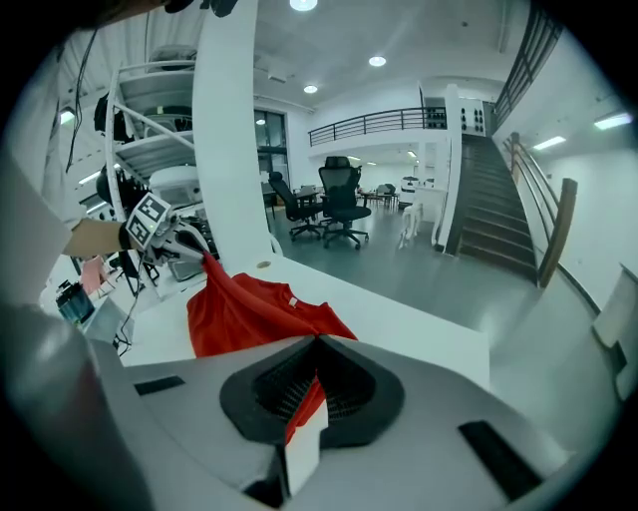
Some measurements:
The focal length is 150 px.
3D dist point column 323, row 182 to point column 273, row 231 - 1.4 m
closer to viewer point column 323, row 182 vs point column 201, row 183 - point column 201, row 183
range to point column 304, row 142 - 5.5 m
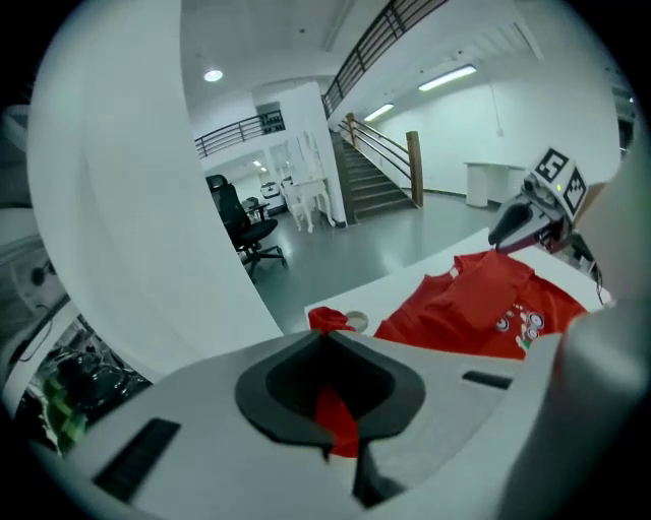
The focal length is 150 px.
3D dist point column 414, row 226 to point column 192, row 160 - 2.2 m
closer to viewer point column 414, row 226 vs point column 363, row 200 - point column 414, row 226
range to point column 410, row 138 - 1.9 m
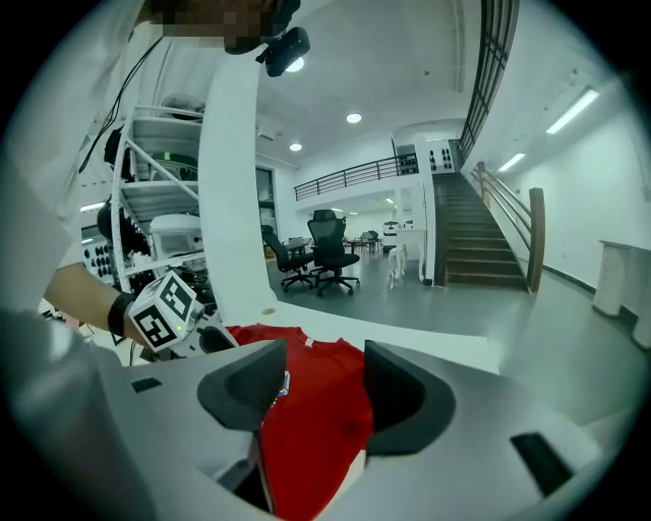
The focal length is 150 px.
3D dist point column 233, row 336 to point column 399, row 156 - 6.8 m
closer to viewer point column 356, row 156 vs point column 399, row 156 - point column 399, row 156
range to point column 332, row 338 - 0.4 m
